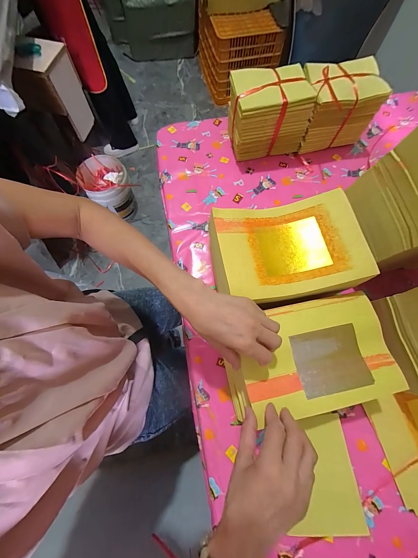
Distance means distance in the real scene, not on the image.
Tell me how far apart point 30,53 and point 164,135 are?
31.93 inches

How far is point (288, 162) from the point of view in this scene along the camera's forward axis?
1.850 ft

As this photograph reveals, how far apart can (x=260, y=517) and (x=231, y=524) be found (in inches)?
1.28

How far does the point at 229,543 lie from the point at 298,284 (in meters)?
0.305

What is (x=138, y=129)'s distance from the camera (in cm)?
160.1

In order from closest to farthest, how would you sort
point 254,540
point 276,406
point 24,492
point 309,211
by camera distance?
point 24,492, point 254,540, point 276,406, point 309,211

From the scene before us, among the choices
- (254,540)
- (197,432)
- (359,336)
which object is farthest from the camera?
(197,432)

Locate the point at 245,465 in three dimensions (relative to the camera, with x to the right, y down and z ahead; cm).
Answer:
(4.2, 21.2, 25.5)

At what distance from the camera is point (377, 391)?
1.043 ft

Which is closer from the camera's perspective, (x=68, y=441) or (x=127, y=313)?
(x=68, y=441)

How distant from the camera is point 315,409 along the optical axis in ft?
1.009

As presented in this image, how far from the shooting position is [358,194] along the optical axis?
39.5 cm

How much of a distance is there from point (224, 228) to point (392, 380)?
33.3 cm

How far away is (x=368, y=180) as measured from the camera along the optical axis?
1.239 feet

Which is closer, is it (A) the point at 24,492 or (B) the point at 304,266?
(A) the point at 24,492

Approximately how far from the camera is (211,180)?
1.809 feet

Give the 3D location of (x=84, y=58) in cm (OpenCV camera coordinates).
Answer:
(-63.0, -111.4, 113.2)

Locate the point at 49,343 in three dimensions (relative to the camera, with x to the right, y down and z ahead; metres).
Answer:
(-0.158, 0.064, 0.221)

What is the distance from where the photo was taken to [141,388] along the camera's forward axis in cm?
47.0

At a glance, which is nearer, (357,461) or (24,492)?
(24,492)

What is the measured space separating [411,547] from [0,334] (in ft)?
2.000

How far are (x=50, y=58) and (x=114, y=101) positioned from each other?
58.7 cm

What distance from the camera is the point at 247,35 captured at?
4.145 ft
